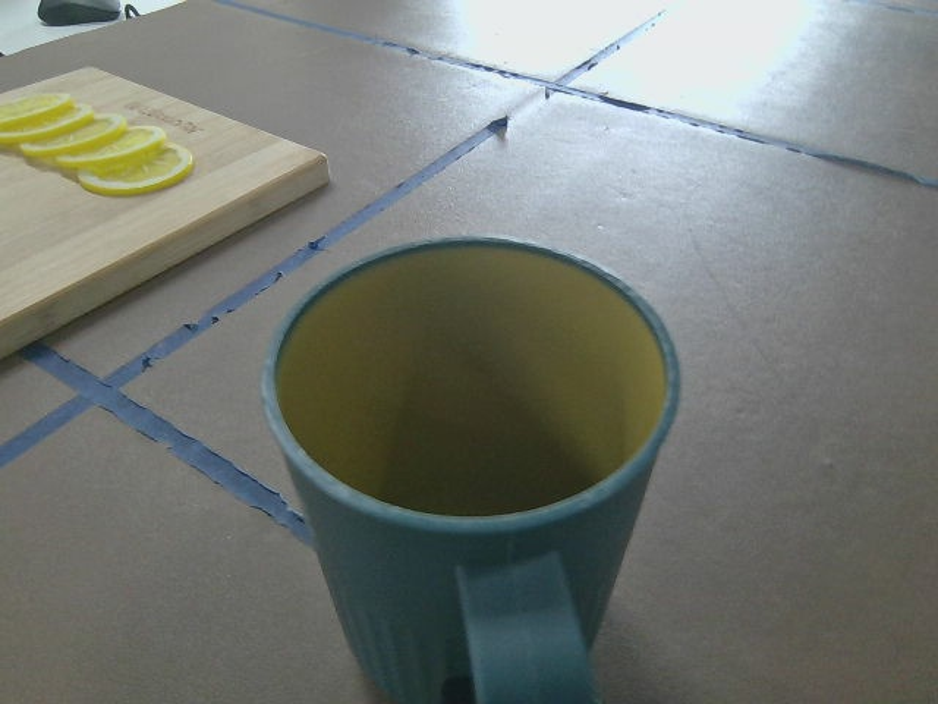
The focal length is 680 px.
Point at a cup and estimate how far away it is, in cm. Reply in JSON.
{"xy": [490, 549], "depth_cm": 10.8}
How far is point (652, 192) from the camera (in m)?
0.400
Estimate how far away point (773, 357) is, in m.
0.294
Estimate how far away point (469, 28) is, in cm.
62.1
